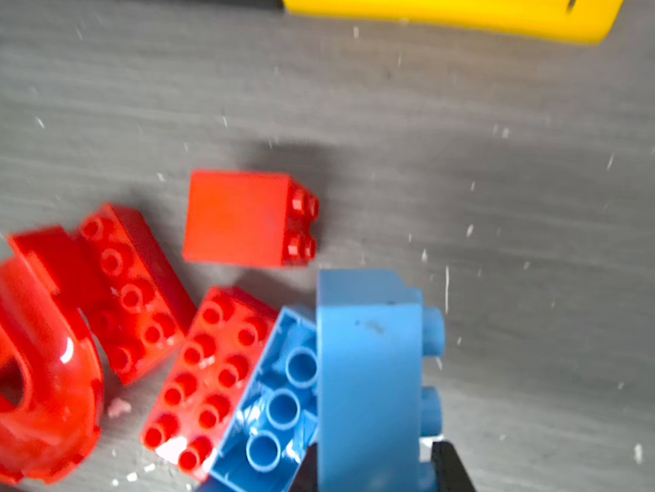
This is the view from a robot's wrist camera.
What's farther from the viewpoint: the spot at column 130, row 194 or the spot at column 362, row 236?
The spot at column 130, row 194
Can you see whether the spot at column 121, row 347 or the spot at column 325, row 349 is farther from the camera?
The spot at column 121, row 347
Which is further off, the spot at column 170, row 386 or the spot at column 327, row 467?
The spot at column 170, row 386
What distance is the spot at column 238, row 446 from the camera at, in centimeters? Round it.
Around 17 centimeters
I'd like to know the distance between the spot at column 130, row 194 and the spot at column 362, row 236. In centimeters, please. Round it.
Around 11 centimeters
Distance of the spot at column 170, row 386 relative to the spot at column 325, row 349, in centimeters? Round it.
Around 12 centimeters
